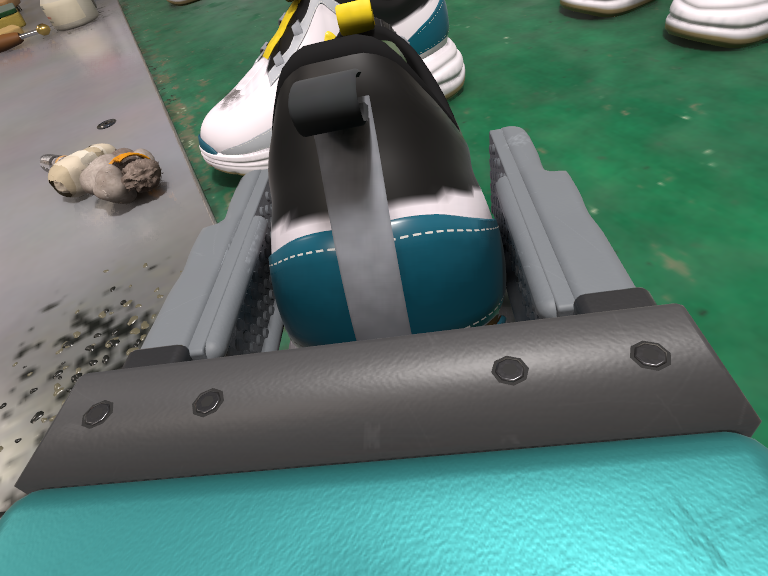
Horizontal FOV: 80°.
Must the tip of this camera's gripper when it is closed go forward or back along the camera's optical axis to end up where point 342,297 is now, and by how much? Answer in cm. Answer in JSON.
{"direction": "back", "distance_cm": 5.3}

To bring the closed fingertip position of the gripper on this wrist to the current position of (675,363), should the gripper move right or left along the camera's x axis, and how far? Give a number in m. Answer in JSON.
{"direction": "right", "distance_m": 0.036}

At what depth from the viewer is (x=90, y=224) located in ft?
1.127

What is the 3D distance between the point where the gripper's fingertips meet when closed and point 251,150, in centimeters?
20.8

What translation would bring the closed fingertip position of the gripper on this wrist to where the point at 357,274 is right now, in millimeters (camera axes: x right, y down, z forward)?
(-6, 30, -56)

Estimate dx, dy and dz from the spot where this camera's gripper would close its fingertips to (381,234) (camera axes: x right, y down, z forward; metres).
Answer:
(-0.001, 0.022, -0.059)

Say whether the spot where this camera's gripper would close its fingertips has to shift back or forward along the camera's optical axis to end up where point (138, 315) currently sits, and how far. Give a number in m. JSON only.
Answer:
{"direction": "forward", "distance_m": 0.113}

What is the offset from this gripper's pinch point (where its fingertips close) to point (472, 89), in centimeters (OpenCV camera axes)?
(7.3, -13.2, 23.1)

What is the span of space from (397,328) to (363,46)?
0.056 m

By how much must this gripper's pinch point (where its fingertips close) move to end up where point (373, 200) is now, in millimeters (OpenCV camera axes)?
(-3, 15, -60)

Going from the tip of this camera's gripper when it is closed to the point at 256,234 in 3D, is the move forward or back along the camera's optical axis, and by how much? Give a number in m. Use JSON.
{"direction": "back", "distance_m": 0.031}

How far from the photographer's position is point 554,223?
0.320ft

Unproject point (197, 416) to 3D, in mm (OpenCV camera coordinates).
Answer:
(-27, 18, 66)

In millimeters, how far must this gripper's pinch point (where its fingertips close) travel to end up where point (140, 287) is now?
200

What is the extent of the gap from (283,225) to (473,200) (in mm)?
43

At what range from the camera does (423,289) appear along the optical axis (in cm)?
9.6

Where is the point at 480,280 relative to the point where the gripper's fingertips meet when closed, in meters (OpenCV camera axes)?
(0.021, 0.031, -0.047)

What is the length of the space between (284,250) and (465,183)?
43mm

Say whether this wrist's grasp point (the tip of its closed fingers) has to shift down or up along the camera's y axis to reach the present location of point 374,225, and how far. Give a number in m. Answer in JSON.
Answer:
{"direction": "down", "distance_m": 0.020}

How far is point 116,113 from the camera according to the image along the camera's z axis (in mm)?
491
